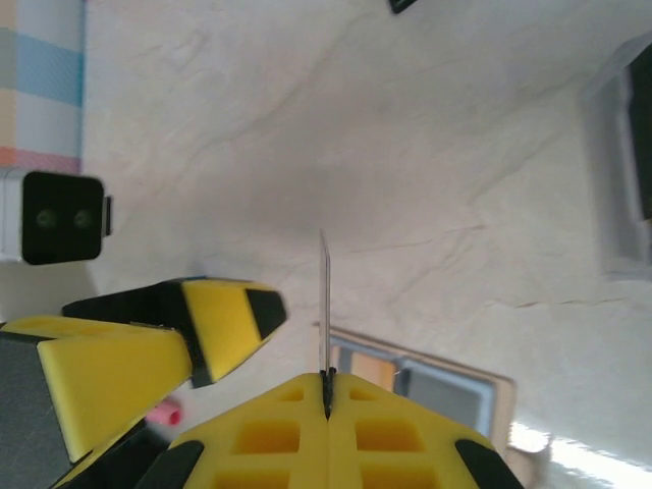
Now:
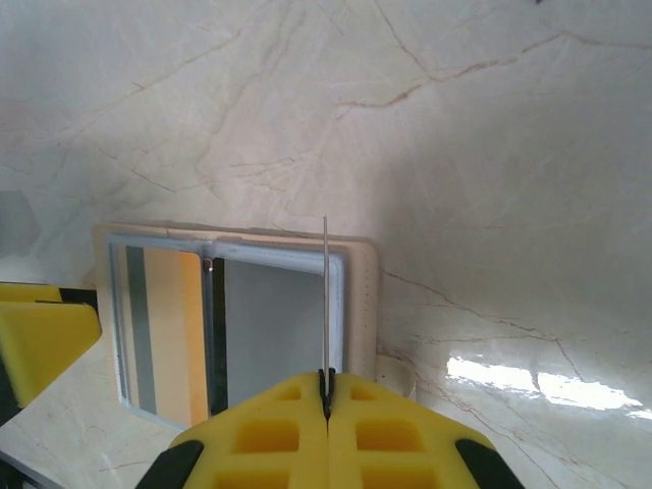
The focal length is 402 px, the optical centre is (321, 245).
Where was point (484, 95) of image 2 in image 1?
[576, 317]
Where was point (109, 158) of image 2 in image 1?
[323, 285]
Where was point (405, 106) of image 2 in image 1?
[530, 310]
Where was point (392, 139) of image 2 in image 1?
[520, 325]
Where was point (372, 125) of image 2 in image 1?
[508, 315]
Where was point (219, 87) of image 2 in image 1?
[411, 267]
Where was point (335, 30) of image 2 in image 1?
[491, 259]
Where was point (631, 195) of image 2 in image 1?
out of view
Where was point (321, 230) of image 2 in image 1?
[468, 364]
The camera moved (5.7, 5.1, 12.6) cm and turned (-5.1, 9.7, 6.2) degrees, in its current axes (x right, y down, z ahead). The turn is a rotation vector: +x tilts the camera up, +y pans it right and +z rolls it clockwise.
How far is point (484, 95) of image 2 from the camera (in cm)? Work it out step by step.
In image 1: (576, 317)
Lens distortion: small
Corrected for the turn = (576, 317) rotated by (5.1, -9.7, -6.2) degrees = (491, 254)
Parallax in y = 254 - 95 = 159 px
Pixels from centre = 254 - 245 = 9 px
Depth = (focal length * move down - pixels from centre * move ahead) / parallax = (402 * 5.1 - 9 * 12.6) / 159 = (2050.2 - 113.4) / 159 = 1936.8 / 159 = 12.2 cm
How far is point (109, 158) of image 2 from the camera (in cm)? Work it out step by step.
In image 1: (323, 285)
Lens distortion: small
Corrected for the turn = (323, 285) rotated by (5.1, -9.7, -6.2) degrees = (257, 253)
Parallax in x = 257 - 109 = 148 px
Pixels from centre = 257 - 321 = -64 px
Depth = (focal length * move right - pixels from centre * move ahead) / parallax = (402 * 5.7 - (-64) * 12.6) / 148 = (2291.4 - (-806.4)) / 148 = 3097.8 / 148 = 20.9 cm
